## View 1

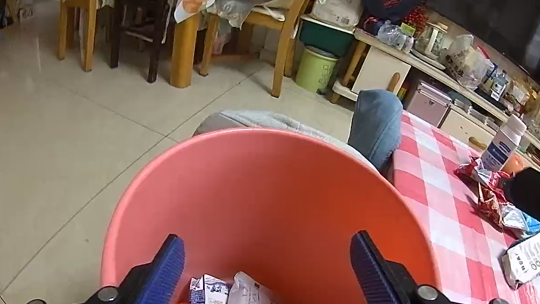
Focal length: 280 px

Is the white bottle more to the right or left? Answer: right
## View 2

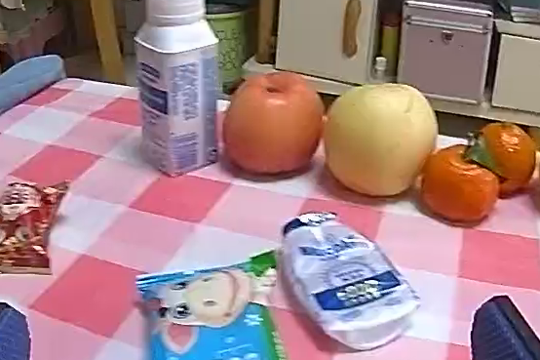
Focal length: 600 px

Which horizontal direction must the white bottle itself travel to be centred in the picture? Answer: right
